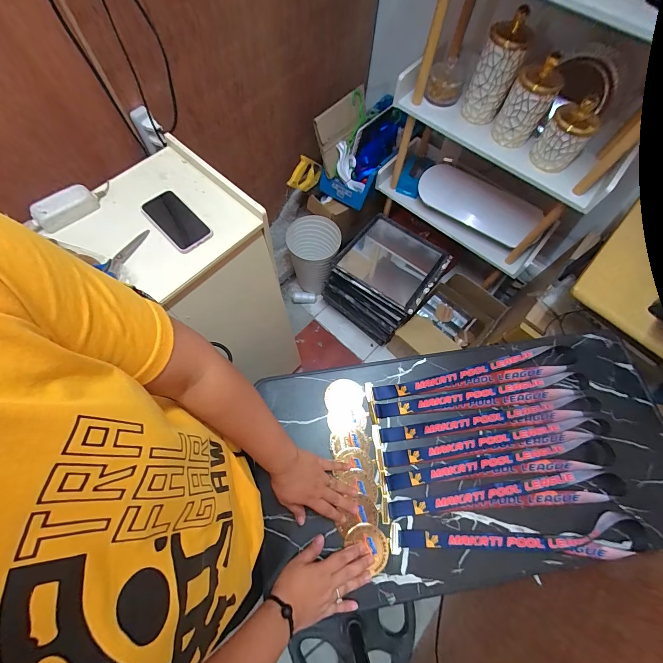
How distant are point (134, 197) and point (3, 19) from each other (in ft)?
1.17

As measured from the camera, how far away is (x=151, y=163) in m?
0.72

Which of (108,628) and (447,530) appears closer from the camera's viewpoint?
(108,628)

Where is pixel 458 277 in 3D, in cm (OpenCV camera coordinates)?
(52.9, -22.6, 133.7)

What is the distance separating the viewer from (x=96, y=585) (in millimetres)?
192

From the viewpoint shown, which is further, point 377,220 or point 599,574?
point 377,220

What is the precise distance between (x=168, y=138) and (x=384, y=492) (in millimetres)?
899

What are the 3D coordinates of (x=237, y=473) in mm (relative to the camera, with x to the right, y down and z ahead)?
(-130, 196, 444)

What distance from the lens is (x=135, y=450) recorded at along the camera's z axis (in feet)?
0.70

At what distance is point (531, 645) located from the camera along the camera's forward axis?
76.4 cm

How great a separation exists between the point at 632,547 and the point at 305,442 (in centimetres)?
59.7

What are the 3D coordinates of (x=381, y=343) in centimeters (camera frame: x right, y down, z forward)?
(22.7, 5.4, 146.4)

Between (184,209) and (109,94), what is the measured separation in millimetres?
361

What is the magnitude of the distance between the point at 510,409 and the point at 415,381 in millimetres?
197

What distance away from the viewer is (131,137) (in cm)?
81.4

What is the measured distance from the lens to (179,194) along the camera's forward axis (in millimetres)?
680

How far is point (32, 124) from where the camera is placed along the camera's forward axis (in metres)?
0.69

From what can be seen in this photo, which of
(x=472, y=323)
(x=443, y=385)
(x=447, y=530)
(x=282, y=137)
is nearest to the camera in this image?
(x=447, y=530)

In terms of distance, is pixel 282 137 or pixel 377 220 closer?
pixel 282 137

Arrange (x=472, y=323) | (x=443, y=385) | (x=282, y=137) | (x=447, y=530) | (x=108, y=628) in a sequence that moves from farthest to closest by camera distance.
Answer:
(x=472, y=323), (x=282, y=137), (x=443, y=385), (x=447, y=530), (x=108, y=628)

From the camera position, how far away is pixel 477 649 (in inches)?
33.98

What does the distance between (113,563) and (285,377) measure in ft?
1.50

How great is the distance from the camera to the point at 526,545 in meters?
0.55
